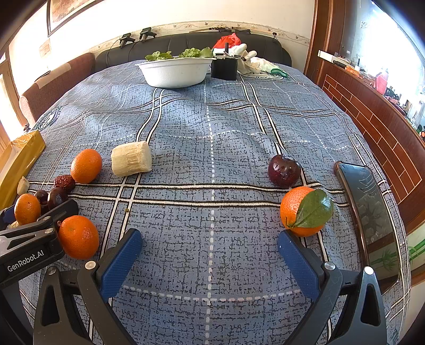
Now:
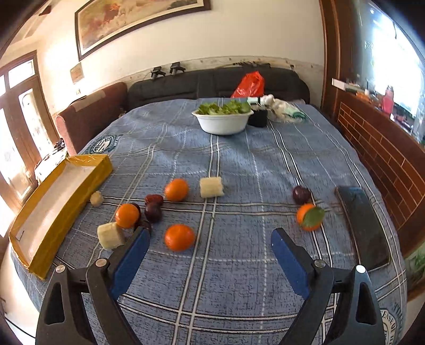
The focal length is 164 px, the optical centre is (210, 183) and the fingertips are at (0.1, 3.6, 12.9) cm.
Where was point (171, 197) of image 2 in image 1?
[77, 176]
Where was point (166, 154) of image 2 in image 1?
[96, 118]
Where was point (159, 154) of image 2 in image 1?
[90, 119]
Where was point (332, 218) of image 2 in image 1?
[334, 214]
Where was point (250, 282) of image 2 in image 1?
[179, 336]
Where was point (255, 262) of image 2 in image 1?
[190, 302]
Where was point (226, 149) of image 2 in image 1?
[171, 103]
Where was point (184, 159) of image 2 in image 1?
[113, 121]
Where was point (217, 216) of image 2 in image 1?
[135, 207]
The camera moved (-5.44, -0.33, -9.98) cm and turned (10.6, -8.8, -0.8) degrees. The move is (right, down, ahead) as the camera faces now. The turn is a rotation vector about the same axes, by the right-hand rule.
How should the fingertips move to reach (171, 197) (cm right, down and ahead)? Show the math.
In image 1: (77, 176)
Lens distortion: too large to triangulate
Estimated depth ≈ 23.9 cm
Right of the camera = (x − centre x) × depth / focal length = (171 − 210) × 23.9 / 164 = -5.7 cm
Down from the camera = (y − centre y) × depth / focal length = (197 − 183) × 23.9 / 164 = 2.0 cm
From the fingertips = (right, down, depth) − fingertips = (-5.7, 2.0, 23.9) − (0.1, 3.6, 12.9) = (-5.8, -1.6, 11.0) cm
Between the fingers? no
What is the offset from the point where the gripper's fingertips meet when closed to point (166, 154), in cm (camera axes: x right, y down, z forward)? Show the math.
In image 1: (96, 118)
Lens distortion: too large to triangulate
Estimated depth ≈ 34.0 cm
Right of the camera ≈ -9.3 cm
Down from the camera ≈ -6.2 cm
From the fingertips = (right, down, depth) − fingertips = (-9.3, -6.2, 34.0) − (0.1, 3.6, 12.9) = (-9.4, -9.8, 21.1) cm
Between the fingers? no
